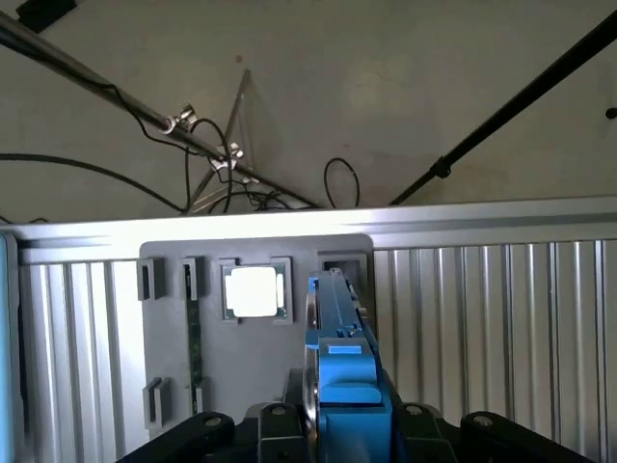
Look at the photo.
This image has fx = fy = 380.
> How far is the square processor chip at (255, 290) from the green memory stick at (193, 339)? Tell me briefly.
Approximately 68 millimetres.
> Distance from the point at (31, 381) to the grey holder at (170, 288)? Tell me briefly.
Around 164 millimetres.
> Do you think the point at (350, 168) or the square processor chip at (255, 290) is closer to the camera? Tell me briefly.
The closer one is the square processor chip at (255, 290).
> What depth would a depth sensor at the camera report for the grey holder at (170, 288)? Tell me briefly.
338 millimetres.
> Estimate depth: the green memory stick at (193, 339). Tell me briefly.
It's 324 millimetres away.
